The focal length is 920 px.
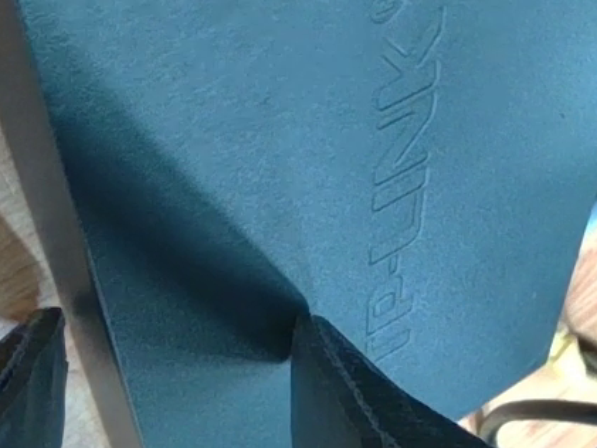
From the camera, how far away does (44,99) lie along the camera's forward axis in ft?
0.31

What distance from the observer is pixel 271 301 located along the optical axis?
0.14m

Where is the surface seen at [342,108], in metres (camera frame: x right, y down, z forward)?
(0.005, -0.015, 0.122)

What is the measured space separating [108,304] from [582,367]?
24.1cm

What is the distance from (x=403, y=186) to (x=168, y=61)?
0.172ft

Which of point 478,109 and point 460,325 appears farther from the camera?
point 460,325

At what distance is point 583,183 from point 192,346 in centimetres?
8.2

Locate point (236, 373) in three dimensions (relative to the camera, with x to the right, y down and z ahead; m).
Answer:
(-0.010, 0.024, 0.145)

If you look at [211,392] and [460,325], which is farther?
[460,325]

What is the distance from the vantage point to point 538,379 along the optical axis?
30.6 centimetres

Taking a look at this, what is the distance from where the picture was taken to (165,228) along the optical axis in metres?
0.12

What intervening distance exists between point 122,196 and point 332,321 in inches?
2.14

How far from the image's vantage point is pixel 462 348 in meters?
0.19

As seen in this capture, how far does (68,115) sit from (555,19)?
76mm

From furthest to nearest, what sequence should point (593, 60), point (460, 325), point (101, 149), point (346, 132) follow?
1. point (460, 325)
2. point (593, 60)
3. point (346, 132)
4. point (101, 149)

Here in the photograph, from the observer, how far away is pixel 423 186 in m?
0.14

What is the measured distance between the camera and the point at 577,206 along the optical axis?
179 mm

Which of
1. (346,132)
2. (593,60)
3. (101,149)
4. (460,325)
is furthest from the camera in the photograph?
(460,325)

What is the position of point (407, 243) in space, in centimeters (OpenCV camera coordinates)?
(1.7, 0.3, 15.2)

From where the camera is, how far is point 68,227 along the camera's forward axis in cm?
11.3

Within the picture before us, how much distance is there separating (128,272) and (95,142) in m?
0.02

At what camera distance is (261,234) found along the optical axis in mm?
128

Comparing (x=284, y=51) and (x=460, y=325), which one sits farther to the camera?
(x=460, y=325)
